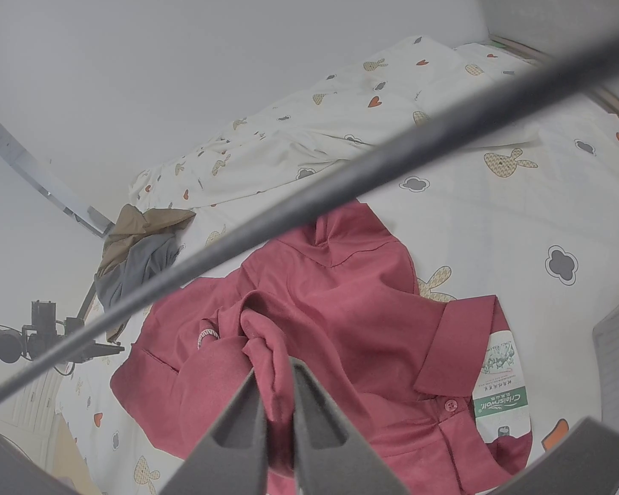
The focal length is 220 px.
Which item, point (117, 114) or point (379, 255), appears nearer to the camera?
point (379, 255)

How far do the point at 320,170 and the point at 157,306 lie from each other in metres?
0.480

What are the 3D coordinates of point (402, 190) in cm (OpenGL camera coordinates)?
(15.1, 9.1, -34.2)

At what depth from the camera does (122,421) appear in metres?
0.294

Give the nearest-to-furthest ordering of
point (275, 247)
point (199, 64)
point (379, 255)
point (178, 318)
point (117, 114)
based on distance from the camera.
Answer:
point (379, 255) < point (275, 247) < point (178, 318) < point (199, 64) < point (117, 114)

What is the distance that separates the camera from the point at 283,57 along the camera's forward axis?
2.230ft

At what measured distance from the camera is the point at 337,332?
22.2 cm

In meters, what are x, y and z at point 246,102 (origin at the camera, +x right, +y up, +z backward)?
(-0.261, 0.631, -0.829)

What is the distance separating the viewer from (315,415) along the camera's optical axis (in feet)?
0.193

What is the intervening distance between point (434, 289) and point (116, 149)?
1.676 meters

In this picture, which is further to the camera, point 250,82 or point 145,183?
point 145,183

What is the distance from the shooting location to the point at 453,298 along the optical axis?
0.222 meters

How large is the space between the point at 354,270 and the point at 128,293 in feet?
1.975

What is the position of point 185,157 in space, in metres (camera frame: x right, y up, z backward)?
(-0.577, 0.432, -0.899)

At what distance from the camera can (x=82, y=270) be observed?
6.357ft

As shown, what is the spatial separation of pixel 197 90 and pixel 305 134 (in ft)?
2.396

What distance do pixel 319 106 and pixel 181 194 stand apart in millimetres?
647

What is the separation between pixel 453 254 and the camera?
0.821 feet

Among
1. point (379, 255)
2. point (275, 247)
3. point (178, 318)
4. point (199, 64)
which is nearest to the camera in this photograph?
point (379, 255)

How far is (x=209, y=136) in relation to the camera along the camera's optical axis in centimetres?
95.9

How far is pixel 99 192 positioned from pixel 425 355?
2204 millimetres

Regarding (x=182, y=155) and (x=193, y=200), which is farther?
(x=182, y=155)

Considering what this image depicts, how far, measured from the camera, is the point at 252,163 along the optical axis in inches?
21.40
